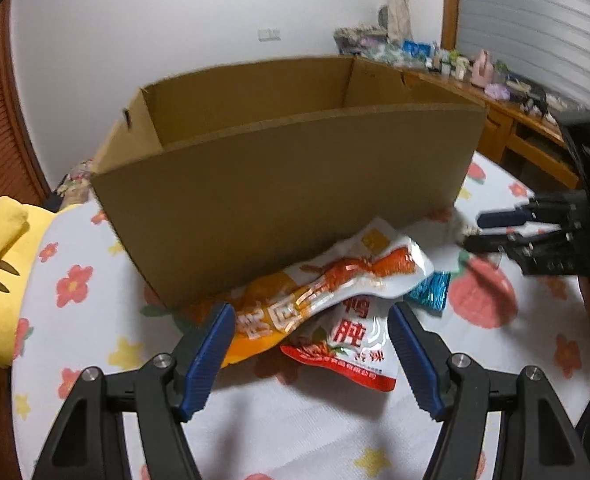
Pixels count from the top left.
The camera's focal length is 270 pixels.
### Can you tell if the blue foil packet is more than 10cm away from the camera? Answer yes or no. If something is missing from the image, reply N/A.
Yes.

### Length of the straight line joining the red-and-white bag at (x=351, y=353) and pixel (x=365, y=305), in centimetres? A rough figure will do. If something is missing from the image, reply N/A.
3cm.

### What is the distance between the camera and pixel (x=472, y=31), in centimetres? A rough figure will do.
109cm.

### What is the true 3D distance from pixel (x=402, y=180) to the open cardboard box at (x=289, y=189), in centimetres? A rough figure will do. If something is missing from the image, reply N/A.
10cm.

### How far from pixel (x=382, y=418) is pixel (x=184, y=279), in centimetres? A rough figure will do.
15cm.

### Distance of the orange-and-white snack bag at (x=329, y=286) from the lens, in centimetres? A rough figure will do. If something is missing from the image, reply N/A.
17cm.

